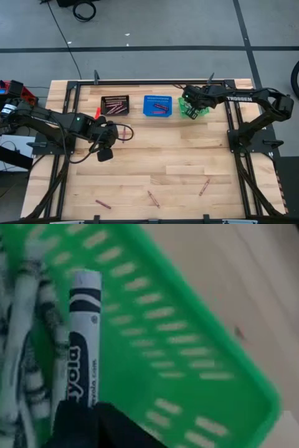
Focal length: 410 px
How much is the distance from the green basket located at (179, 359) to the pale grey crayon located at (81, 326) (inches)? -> 3in
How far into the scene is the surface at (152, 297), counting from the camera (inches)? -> 6in
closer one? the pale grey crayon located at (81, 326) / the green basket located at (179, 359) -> The pale grey crayon
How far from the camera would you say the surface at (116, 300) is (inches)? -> 6in
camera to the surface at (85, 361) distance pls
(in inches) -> 4in
